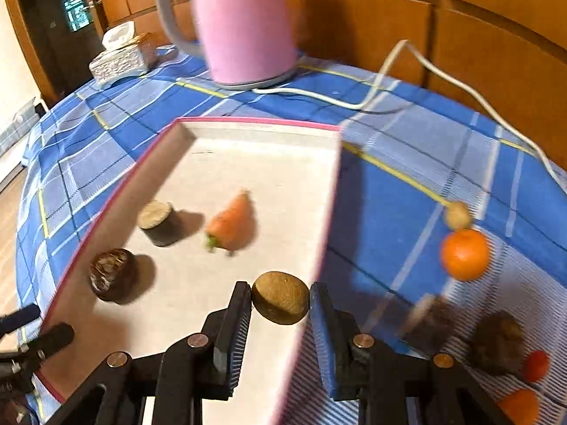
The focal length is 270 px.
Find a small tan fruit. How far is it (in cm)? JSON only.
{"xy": [457, 215], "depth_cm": 19.2}
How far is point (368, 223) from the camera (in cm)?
21.6
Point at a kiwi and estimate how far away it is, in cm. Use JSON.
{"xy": [279, 298], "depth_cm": 11.5}
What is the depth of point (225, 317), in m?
0.089
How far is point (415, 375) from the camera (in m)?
0.061
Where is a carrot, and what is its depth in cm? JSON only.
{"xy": [230, 227], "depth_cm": 19.9}
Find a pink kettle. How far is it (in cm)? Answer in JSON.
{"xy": [241, 12], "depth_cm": 28.6}
